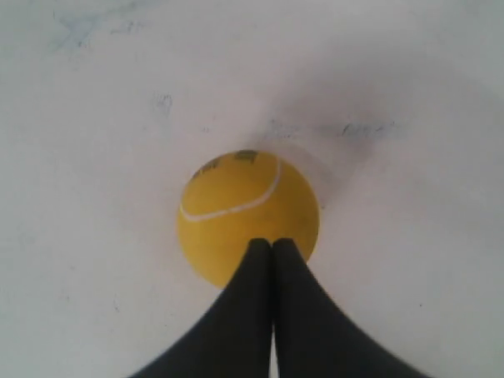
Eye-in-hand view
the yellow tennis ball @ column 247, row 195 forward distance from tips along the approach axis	3.5 cm.
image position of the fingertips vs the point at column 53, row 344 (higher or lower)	Higher.
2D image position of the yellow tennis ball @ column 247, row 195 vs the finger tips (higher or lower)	Higher.
